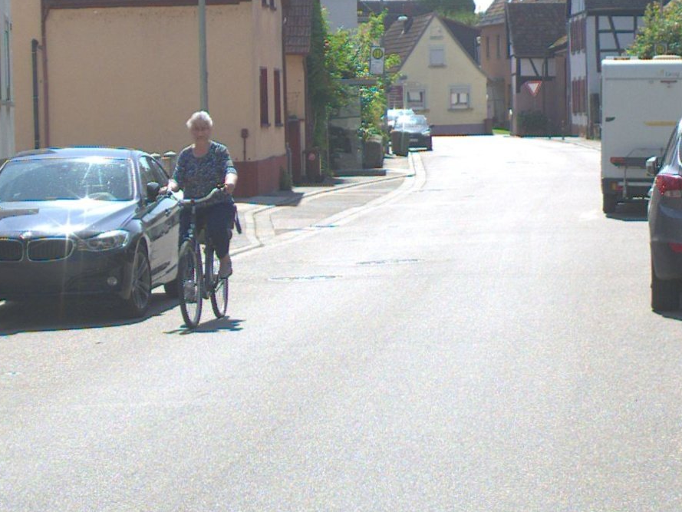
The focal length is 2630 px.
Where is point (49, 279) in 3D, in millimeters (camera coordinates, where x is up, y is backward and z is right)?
(-195, -22458, -2495)

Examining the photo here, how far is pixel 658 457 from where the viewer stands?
12289 millimetres

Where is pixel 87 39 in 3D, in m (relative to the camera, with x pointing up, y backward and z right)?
(4.78, -58.42, -5.67)

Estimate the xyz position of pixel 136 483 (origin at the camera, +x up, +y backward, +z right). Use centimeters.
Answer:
(-99, -1155, -90)

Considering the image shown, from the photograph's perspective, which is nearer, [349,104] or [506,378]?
[506,378]

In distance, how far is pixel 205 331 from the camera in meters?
21.1

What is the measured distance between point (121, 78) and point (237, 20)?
2.89 m

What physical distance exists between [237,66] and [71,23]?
12.5 feet

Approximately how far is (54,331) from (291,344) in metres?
3.47

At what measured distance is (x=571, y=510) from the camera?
10.7m

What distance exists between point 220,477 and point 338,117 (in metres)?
60.5

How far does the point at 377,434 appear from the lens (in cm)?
1358

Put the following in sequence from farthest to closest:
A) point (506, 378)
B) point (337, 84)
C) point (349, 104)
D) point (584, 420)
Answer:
point (349, 104), point (337, 84), point (506, 378), point (584, 420)

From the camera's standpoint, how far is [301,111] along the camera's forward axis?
64.3 metres

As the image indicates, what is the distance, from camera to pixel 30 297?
22.7 m

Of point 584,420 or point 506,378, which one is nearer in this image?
point 584,420

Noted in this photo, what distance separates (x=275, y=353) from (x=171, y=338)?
2124 millimetres

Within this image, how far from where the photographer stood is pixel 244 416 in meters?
14.4

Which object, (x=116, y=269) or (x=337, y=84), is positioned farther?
(x=337, y=84)

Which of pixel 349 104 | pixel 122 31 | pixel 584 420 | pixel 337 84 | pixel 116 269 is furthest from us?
pixel 349 104

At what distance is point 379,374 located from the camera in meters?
16.9

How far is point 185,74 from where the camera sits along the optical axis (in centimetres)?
5856

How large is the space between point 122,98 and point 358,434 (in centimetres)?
4572
